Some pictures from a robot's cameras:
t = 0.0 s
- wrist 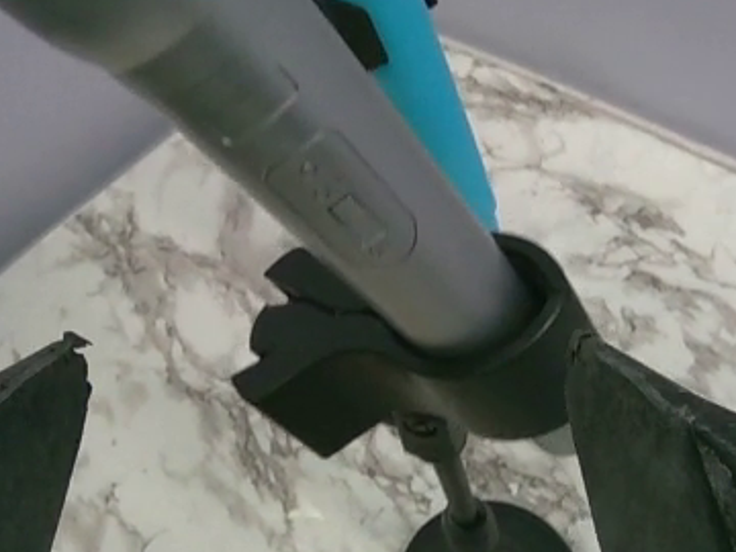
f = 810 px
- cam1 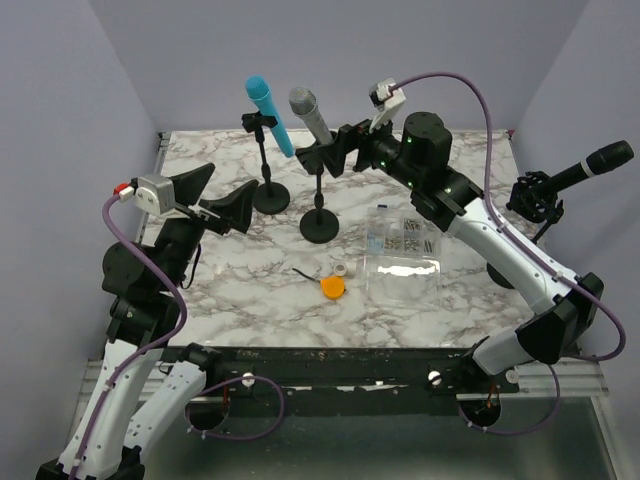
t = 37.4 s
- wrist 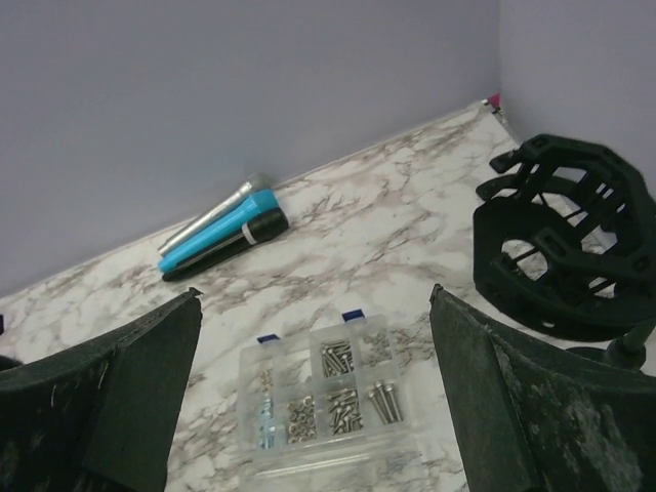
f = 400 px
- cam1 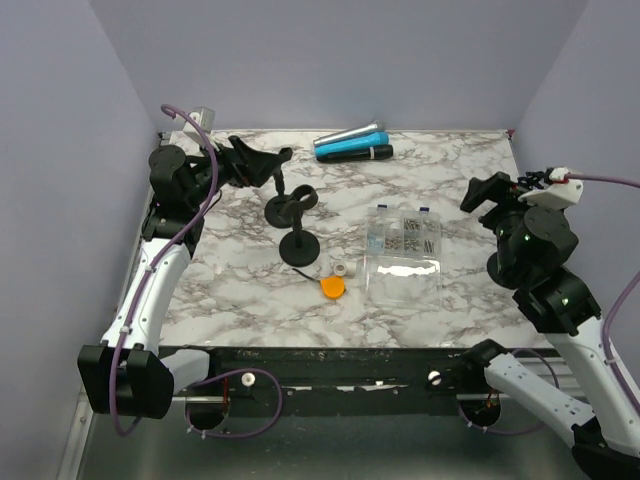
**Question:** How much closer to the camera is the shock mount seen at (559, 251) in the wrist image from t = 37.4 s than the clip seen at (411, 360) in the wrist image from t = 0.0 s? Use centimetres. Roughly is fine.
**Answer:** 4

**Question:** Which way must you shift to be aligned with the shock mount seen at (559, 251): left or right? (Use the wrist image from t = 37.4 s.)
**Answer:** right

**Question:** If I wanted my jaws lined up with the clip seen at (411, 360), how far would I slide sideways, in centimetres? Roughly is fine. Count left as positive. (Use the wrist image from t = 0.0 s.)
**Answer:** -2

